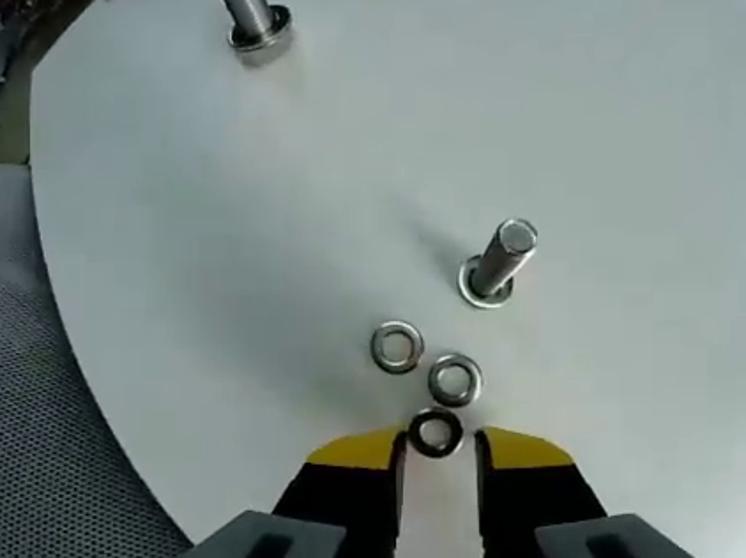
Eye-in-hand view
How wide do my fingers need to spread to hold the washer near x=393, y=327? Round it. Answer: 2 cm
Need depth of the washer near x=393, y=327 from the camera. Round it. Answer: 13 cm
